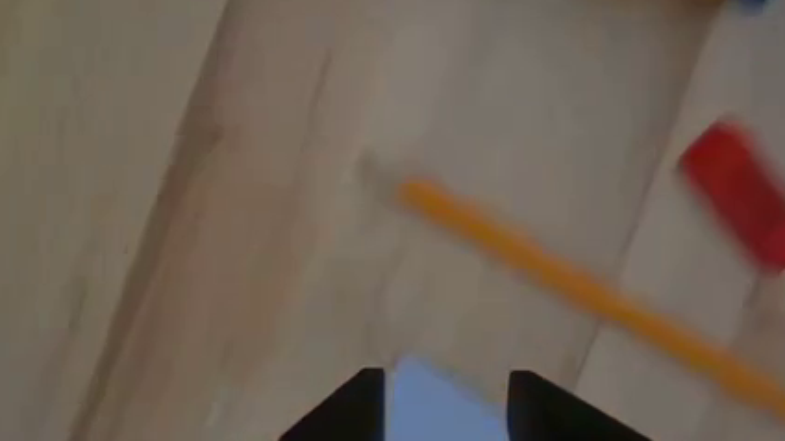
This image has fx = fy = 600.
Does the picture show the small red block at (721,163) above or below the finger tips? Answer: Above.
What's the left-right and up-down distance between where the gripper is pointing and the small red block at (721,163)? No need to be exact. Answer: 9 centimeters right and 3 centimeters up.
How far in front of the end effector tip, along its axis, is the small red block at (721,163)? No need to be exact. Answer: 10 centimeters.
